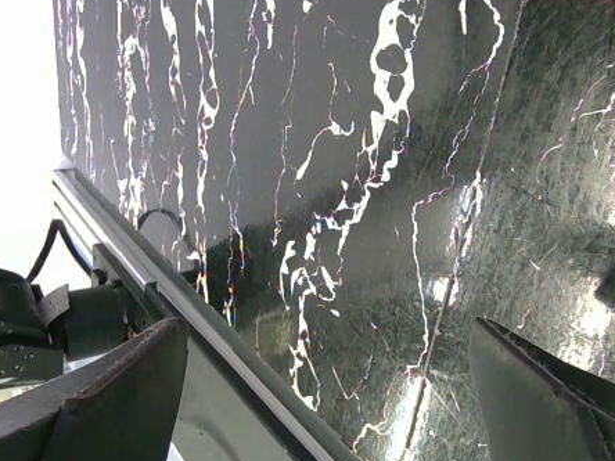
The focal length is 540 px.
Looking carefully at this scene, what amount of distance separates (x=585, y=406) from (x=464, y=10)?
0.461 ft

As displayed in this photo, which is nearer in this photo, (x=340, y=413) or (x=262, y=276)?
(x=340, y=413)

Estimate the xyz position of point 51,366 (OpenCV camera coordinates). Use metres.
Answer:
(-0.207, 0.110, 0.441)

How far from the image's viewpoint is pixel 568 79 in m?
0.154

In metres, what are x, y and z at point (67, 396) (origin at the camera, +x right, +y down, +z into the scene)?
(-0.041, 0.028, 0.092)

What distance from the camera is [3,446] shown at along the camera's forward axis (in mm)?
68

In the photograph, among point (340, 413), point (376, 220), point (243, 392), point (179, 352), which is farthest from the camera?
point (243, 392)

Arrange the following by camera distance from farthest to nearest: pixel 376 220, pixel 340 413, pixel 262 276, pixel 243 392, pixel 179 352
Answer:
pixel 243 392, pixel 262 276, pixel 340 413, pixel 376 220, pixel 179 352

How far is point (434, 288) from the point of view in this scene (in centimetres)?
20.5

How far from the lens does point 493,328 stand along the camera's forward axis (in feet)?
0.429

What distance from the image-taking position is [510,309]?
17.8 centimetres

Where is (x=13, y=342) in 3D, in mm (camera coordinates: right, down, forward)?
(-223, 85, 414)

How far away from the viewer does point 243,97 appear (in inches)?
12.03

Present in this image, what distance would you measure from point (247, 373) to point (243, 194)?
116 mm

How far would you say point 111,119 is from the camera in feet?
1.645

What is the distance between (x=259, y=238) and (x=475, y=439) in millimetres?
162

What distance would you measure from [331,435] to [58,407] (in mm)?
211

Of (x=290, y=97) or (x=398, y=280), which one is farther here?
(x=290, y=97)

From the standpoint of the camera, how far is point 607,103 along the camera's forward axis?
0.146 metres

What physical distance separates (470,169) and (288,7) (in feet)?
0.427

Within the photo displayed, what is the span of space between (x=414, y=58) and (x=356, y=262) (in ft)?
0.292

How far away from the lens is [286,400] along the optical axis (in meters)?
0.310

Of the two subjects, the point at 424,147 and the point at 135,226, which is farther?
the point at 135,226
